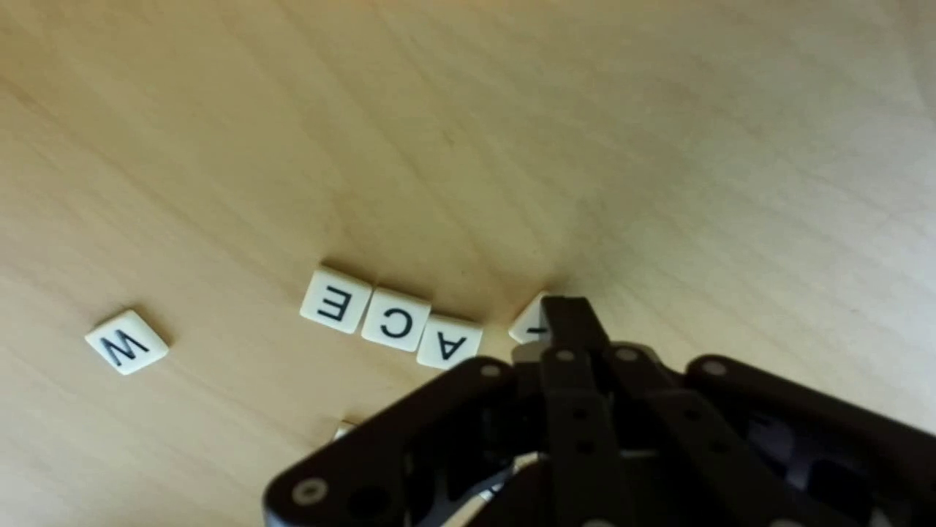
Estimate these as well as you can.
1. Hey, how wide's the loner?
1.9 cm
2. Work out how far the loner is from the camera's viewpoint.
17.4 cm
